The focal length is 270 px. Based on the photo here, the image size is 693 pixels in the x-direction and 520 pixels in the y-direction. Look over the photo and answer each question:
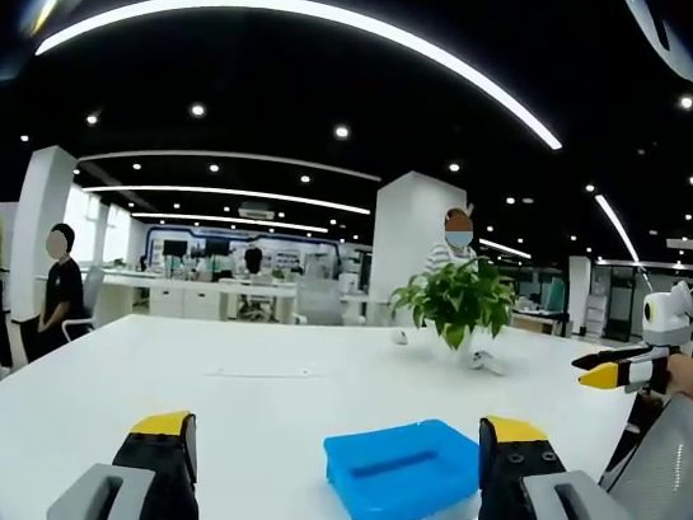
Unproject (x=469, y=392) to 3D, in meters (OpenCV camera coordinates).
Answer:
(0.287, 0.295, 0.513)

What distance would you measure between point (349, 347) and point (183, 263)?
15.949ft

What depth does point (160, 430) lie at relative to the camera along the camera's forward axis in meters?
0.07

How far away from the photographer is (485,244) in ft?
15.62

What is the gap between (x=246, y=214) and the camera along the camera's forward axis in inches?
192.66

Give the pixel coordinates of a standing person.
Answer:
(459,244)

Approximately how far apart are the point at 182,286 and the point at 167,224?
142.62 inches

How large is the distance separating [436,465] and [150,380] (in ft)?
1.70

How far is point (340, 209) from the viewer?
5042 mm

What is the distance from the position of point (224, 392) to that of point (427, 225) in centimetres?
305.2

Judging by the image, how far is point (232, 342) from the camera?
742 millimetres

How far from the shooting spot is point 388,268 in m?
3.42

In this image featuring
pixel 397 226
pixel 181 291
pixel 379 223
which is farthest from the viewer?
pixel 379 223

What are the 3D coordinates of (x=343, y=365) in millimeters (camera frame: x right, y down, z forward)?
(-6, 277, 668)

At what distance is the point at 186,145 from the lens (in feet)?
9.80

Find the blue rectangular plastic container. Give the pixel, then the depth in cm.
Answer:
[402, 465], 25.7 cm

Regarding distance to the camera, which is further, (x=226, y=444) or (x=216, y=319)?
(x=216, y=319)

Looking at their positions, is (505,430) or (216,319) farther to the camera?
(216,319)

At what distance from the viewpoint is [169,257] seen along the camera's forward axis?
172.24 inches
